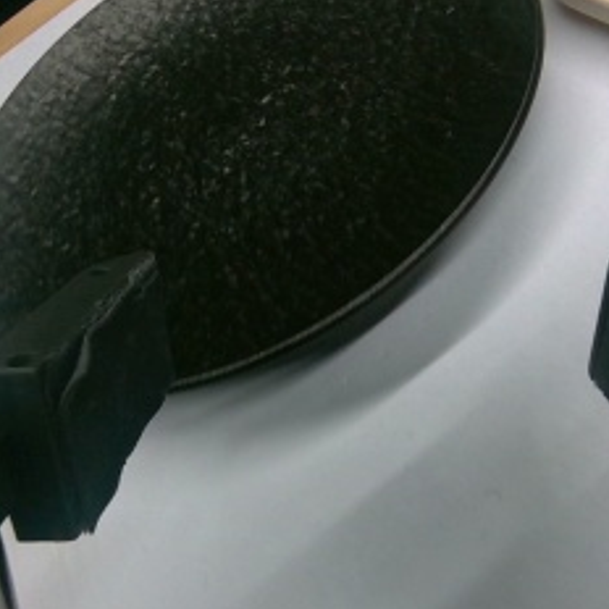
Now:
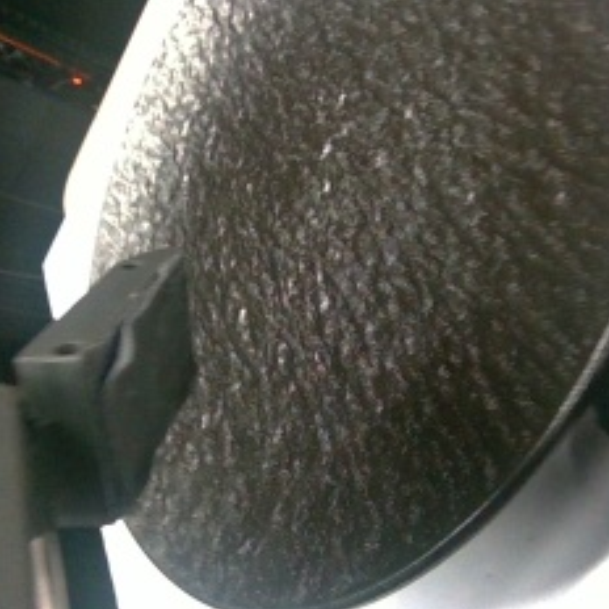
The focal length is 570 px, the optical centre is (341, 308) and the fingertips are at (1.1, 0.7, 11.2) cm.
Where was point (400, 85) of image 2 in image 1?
[338, 69]
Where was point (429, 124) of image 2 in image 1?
[357, 94]
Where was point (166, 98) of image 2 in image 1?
[111, 31]
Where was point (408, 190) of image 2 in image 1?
[333, 130]
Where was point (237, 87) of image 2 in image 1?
[188, 43]
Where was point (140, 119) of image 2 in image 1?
[77, 38]
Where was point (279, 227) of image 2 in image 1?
[210, 143]
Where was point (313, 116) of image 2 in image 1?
[259, 76]
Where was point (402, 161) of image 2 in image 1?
[332, 113]
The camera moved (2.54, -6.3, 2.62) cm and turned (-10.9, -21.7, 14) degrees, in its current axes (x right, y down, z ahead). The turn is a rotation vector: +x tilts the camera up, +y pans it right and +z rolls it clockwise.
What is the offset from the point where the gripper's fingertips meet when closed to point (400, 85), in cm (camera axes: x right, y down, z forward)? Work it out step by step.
Match in image 1: (338, 69)
Lens distortion: small
With the camera's turn undone = (338, 69) rotated by (10.9, 21.7, -14) degrees = (489, -109)
Shift in y = -109 − 85 = -194 px
Pixels from centre = -109 − 308 = -417 px
Depth = (focal length × move down − pixels from centre × move ahead) ÷ shift = (570 × (-6.3) − (-417) × 2.62) ÷ (-194) = (-3591 − (-1092.54)) ÷ (-194) = -2498.46 ÷ (-194) = 12.9 cm
Right of the camera = (x − centre x) × depth ÷ focal length = (400 − 341) × 12.9 ÷ 570 = 1.3 cm
Down from the camera = (y − centre y) × depth ÷ focal length = (85 − 308) × 12.9 ÷ 570 = -5.0 cm
Offset = (right, down, depth) − fingertips = (1.3, -5.0, 12.9) − (1.1, 0.7, 11.2) = (0.2, -5.7, 1.7) cm
Between the fingers? no
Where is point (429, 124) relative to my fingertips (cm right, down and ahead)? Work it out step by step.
Match in image 1: (357, 94)
Lens distortion: small
With the camera's turn undone = (357, 94) rotated by (10.9, 21.7, -14) degrees = (519, -89)
Shift in y = -89 − 124 = -213 px
Pixels from centre = -89 − 308 = -397 px
Depth = (focal length × move down − pixels from centre × move ahead) ÷ shift = (570 × (-6.3) − (-397) × 2.62) ÷ (-213) = (-3591 − (-1040.14)) ÷ (-213) = -2550.86 ÷ (-213) = 12.0 cm
Right of the camera = (x − centre x) × depth ÷ focal length = (429 − 341) × 12.0 ÷ 570 = 1.9 cm
Down from the camera = (y − centre y) × depth ÷ focal length = (124 − 308) × 12.0 ÷ 570 = -3.9 cm
Offset = (right, down, depth) − fingertips = (1.9, -3.9, 12.0) − (1.1, 0.7, 11.2) = (0.8, -4.6, 0.8) cm
Between the fingers? no
